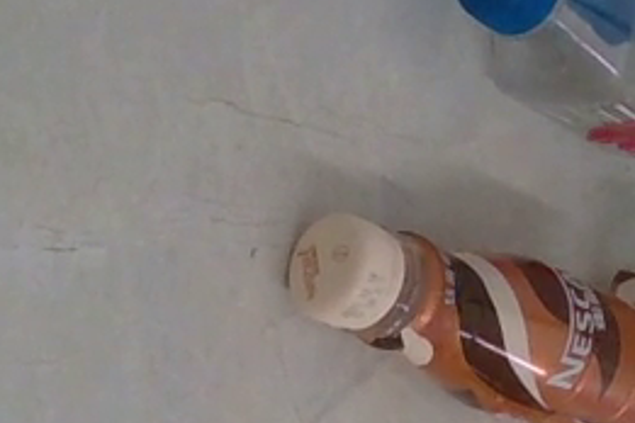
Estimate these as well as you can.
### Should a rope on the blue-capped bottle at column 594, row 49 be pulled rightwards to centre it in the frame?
no

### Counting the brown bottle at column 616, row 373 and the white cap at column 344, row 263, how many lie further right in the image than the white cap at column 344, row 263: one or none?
one

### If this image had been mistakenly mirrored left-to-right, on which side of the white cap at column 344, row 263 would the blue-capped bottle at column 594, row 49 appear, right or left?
left

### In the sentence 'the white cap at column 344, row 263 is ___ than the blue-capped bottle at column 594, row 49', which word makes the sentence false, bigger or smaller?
bigger

